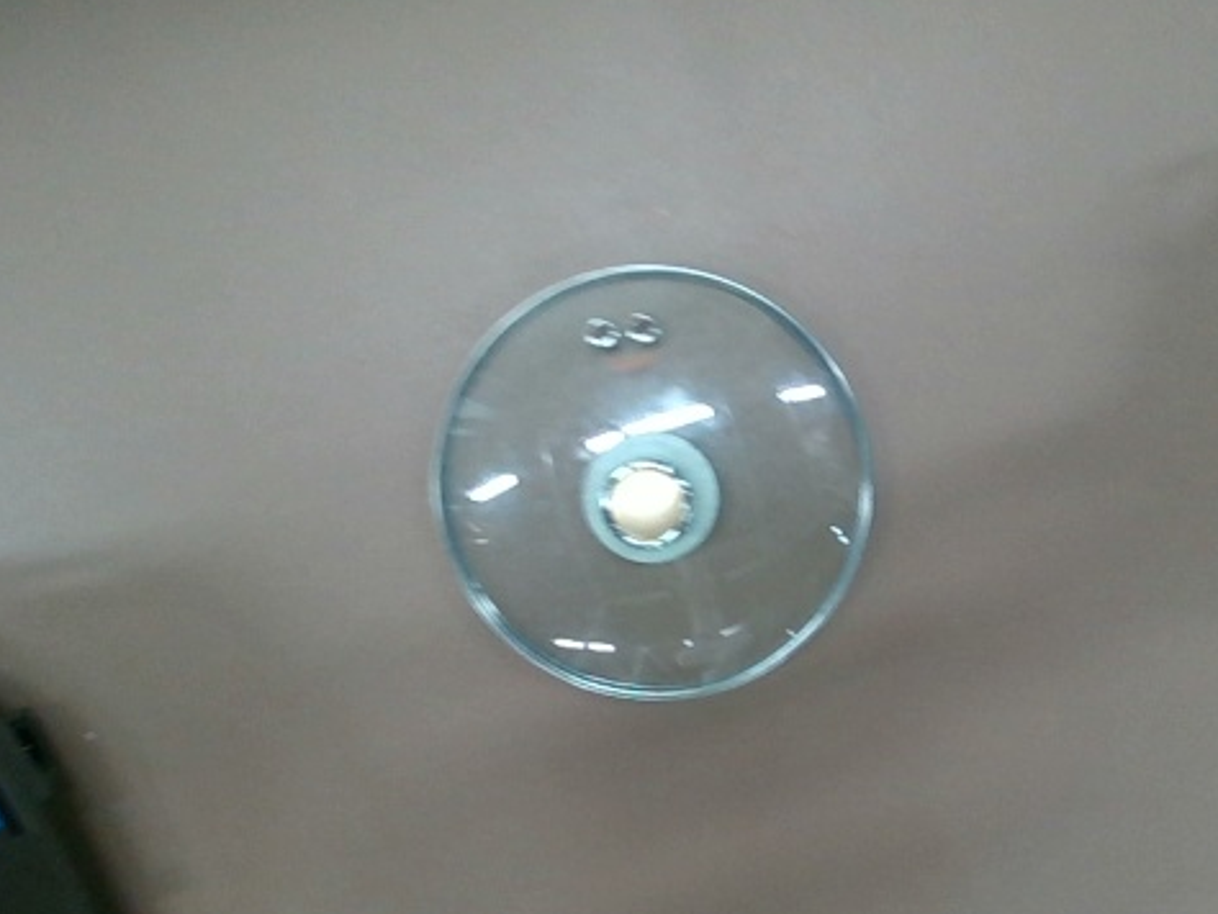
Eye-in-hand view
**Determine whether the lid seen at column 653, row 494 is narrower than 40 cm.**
Yep.

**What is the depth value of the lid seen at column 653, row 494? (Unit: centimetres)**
It's about 49.8 cm away.

